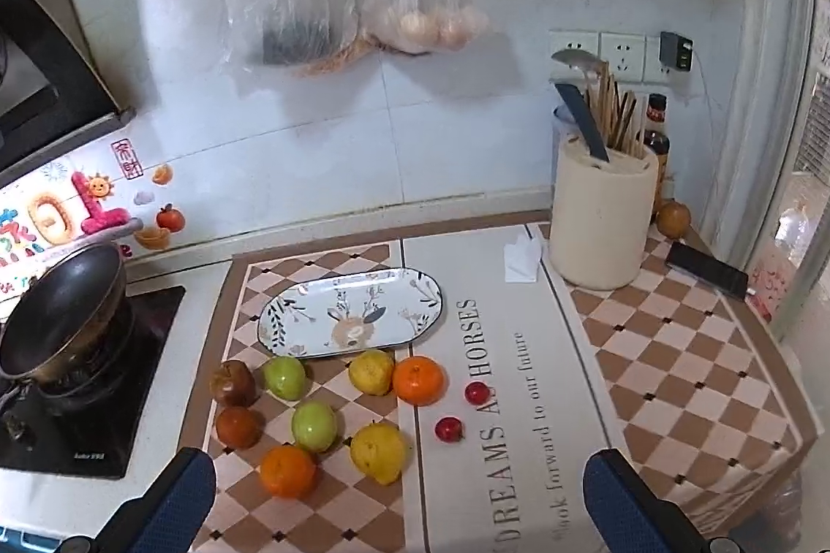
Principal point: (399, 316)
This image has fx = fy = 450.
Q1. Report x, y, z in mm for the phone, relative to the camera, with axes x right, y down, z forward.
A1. (551, -77, 621)

